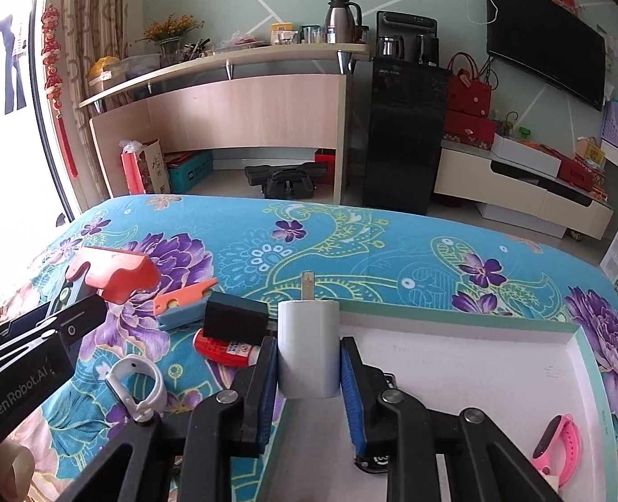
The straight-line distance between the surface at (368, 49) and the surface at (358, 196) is 0.78 m.
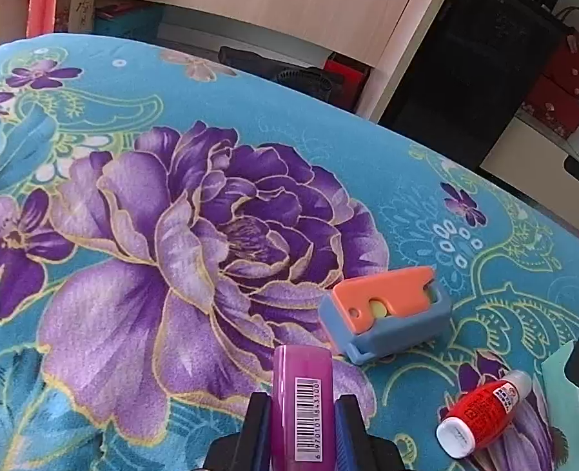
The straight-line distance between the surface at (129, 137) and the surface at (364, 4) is 1.19 m.
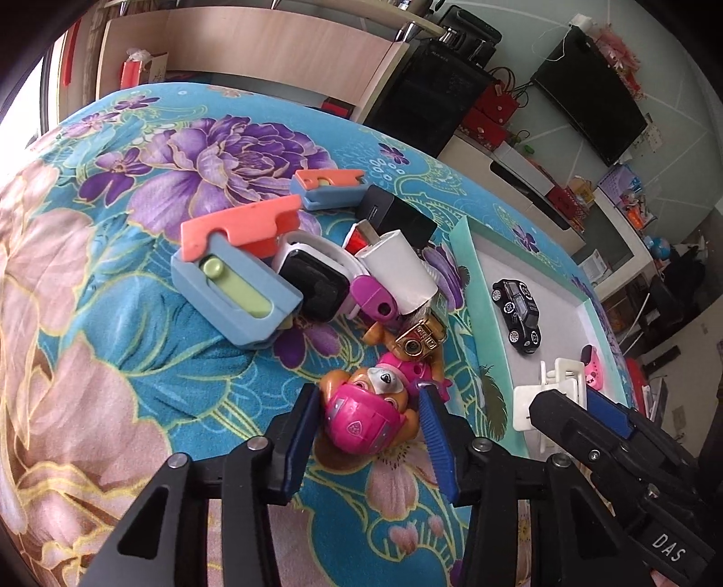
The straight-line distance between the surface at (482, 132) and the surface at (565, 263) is 1.17 m.
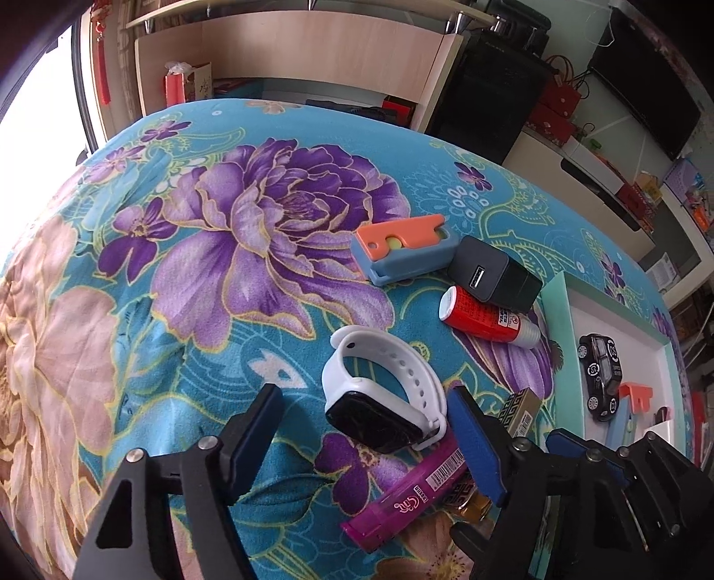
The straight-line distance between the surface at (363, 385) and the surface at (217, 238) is 0.13 m.
